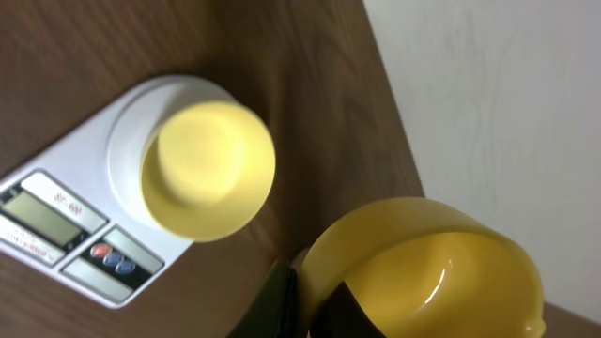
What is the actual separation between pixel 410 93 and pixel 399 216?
19.53 inches

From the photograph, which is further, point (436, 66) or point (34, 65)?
point (436, 66)

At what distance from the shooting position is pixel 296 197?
0.443 m

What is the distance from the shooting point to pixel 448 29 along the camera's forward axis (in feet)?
1.309

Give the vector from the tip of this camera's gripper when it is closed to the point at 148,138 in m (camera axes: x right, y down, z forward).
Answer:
(-0.116, -0.057, 0.135)

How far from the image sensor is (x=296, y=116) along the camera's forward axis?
1.332 feet

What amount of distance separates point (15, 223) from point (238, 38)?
25.3cm

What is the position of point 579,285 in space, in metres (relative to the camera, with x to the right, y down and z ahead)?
(0.594, 0.250, 0.649)

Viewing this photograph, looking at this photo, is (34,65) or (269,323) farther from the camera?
(34,65)

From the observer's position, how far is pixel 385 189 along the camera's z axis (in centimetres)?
60.8

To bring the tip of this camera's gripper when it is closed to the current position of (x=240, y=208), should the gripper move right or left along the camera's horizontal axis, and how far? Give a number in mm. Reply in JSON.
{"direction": "left", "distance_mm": 59}

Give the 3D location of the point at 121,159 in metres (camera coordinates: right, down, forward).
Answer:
(-0.147, -0.008, 0.245)

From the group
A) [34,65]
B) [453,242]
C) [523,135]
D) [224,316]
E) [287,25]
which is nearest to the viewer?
[453,242]

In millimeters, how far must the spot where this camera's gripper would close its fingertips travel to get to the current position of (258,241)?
333

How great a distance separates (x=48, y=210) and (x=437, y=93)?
1.672 ft

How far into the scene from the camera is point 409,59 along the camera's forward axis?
0.470m

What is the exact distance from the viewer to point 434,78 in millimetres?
470

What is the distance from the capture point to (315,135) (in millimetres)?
439

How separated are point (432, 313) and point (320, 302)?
5.6 cm

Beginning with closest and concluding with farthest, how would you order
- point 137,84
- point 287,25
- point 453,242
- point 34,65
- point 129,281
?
1. point 453,242
2. point 34,65
3. point 137,84
4. point 129,281
5. point 287,25

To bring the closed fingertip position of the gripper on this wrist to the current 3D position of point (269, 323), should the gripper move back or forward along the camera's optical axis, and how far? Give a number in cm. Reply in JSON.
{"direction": "back", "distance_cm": 3.9}

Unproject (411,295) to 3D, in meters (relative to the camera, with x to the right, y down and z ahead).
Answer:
(0.036, 0.042, 0.102)

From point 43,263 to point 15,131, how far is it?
0.349 feet

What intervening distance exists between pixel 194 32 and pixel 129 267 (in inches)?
9.21

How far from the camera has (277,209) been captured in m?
0.424

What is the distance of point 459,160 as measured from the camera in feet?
1.888

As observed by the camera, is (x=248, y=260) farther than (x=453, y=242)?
Yes
